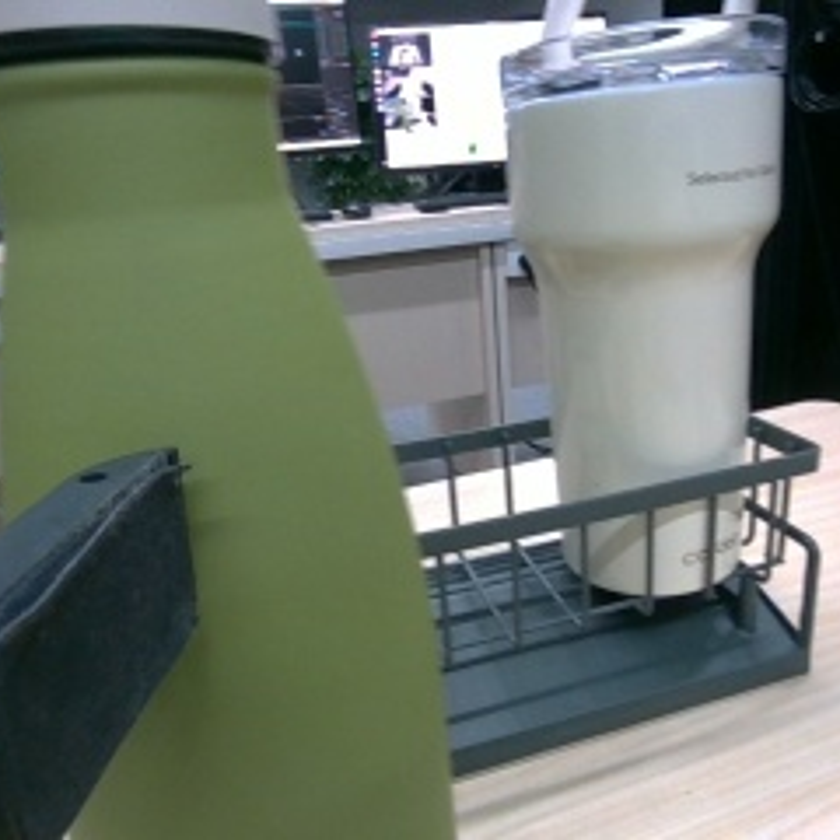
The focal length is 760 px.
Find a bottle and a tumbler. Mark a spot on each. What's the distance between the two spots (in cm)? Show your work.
Bottle: at (211, 439), depth ≈ 10.4 cm
Tumbler: at (645, 299), depth ≈ 26.3 cm
Offset in the image plane ≈ 10.7 cm
Depth offset = 26.3 - 10.4 = 15.9 cm
Distance = √(offset in the image plane² + depth offset²) = √(10.7² + 15.9²) = 19.2 cm
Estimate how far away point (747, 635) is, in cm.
33.7
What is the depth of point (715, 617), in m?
0.346
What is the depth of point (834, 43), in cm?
125.6
